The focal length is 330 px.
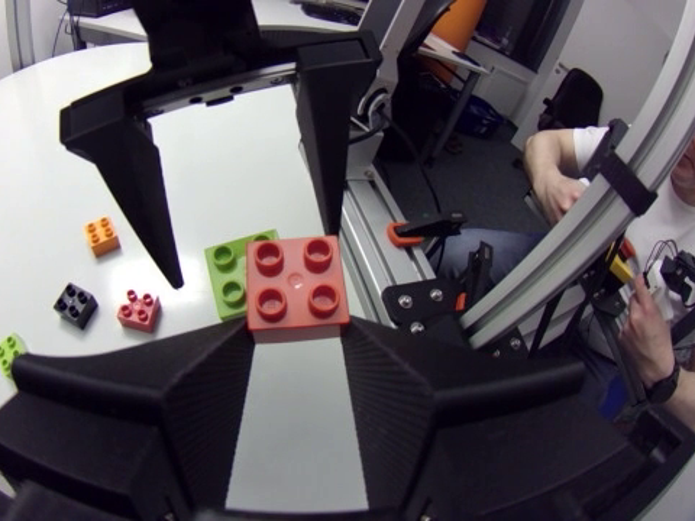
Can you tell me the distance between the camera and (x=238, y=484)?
20.5 cm

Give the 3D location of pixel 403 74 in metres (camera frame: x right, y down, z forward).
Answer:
(0.314, -0.925, 1.463)

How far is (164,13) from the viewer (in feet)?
0.289

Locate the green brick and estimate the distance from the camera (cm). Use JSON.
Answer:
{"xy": [229, 275], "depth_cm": 12.8}

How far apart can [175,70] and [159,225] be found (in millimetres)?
69

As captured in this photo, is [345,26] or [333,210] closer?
[333,210]

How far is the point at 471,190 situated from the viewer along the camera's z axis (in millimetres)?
1999

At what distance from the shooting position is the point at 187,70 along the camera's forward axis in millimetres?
112

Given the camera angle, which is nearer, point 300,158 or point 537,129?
point 300,158

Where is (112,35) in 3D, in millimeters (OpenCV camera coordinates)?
(-806, -800, 734)

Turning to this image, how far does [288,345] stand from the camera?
0.958ft

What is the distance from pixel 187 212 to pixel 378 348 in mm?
333

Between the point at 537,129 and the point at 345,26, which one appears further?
the point at 537,129

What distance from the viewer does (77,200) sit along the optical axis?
0.290 m

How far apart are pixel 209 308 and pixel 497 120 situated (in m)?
2.947

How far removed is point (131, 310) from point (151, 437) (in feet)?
0.841

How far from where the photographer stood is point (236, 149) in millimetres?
430

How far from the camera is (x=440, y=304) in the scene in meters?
0.318
